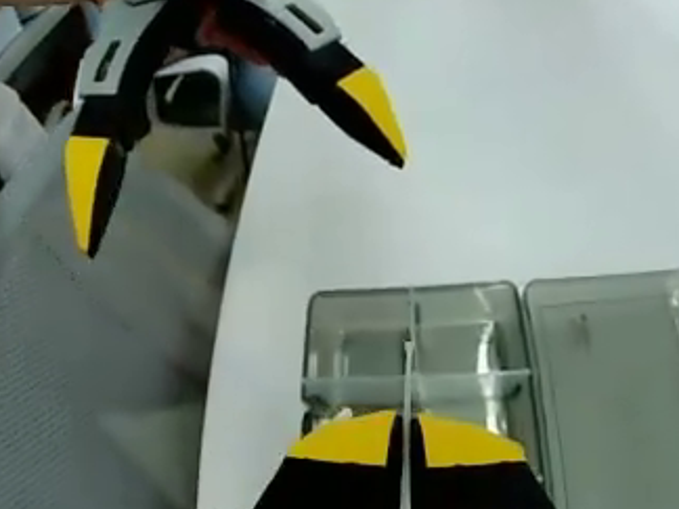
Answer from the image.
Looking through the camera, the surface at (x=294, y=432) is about 25.2 centimetres away.
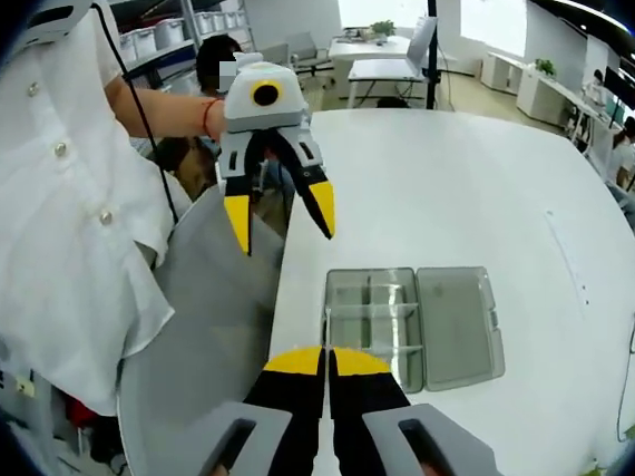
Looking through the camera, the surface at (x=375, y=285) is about 32.8 centimetres away.
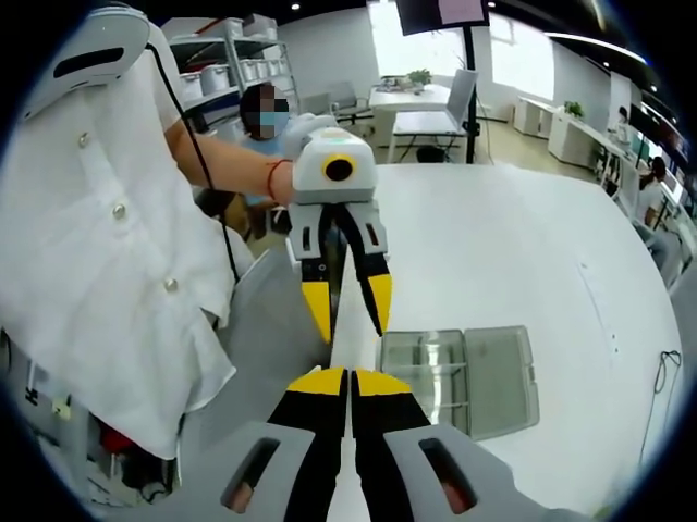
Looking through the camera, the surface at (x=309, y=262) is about 18.7 centimetres away.
